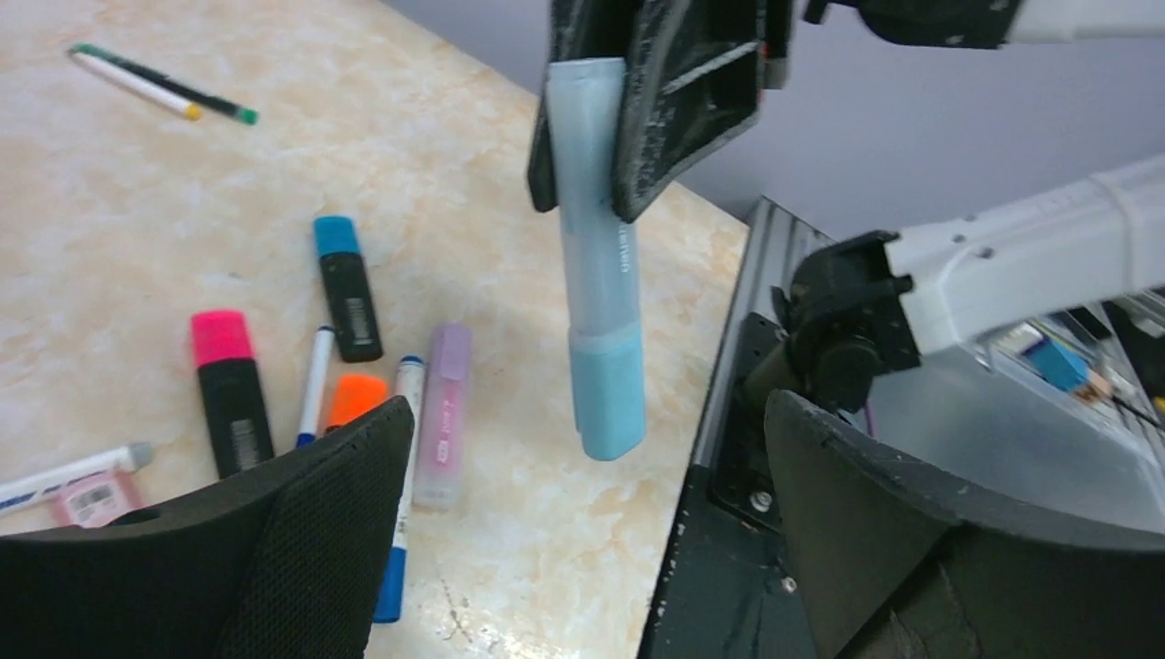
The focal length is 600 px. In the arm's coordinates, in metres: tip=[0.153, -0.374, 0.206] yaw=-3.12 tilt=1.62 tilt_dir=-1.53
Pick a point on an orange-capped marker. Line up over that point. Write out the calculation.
Orange-capped marker: pixel (362, 390)
Going straight down, the gripper lands at: (436, 629)
Error right in the picture ≈ -0.064 m
Error up in the picture ≈ 0.107 m
Picture right, in the arm's axes = (cos(yaw), sin(yaw)) = (cos(-3.12), sin(-3.12)) = (-1.000, -0.022)
Picture up, in the arm's axes = (-sin(yaw), cos(yaw)) = (0.022, -1.000)
Move = error right × picture right + error up × picture up = -0.064 × (-1.000, -0.022) + 0.107 × (0.022, -1.000) = (0.066, -0.106) m
Target = tip + move = (0.153, -0.374) + (0.066, -0.106) = (0.219, -0.480) m
Length of the move = √(0.066² + (-0.106)²) = 0.125 m
Lined up already (within 0.02 m)? 0.125 ≥ 0.02, so no
